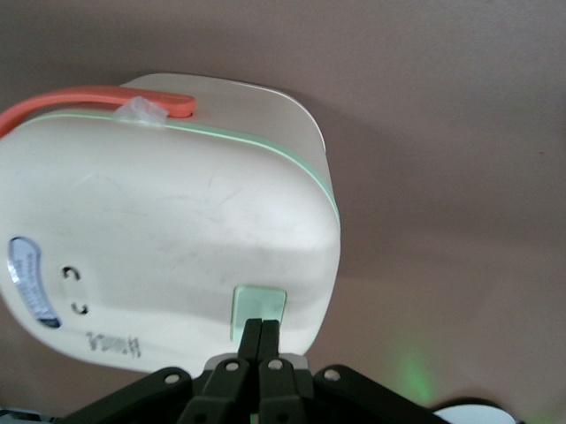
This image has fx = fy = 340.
In the comparison between the cooker at (169,230) and pixel (37,66), the closer to the camera is the cooker at (169,230).
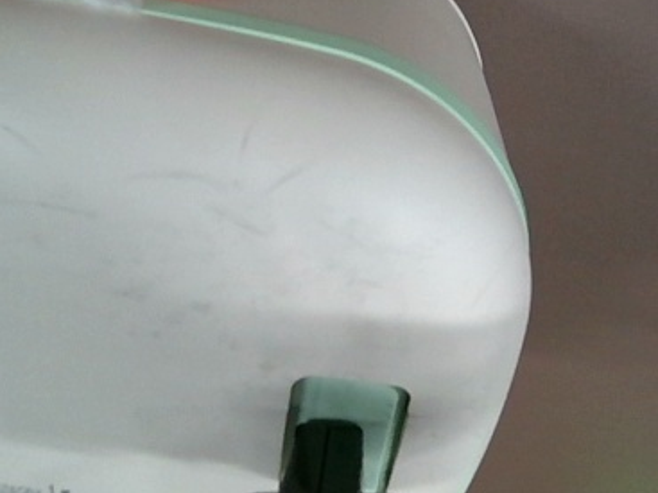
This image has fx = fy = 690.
In the comparison between pixel (580,379) and pixel (86,58), the closer to the camera is pixel (86,58).
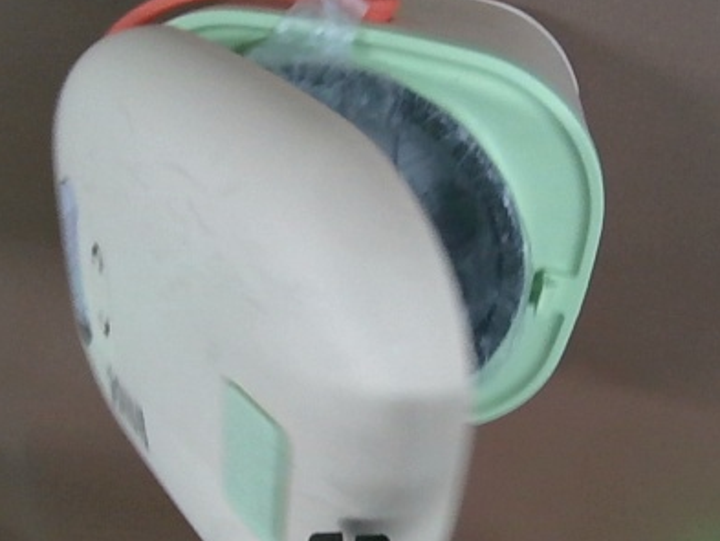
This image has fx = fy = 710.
In the comparison between the button at (255,459) and pixel (501,507), the closer to the camera is the button at (255,459).
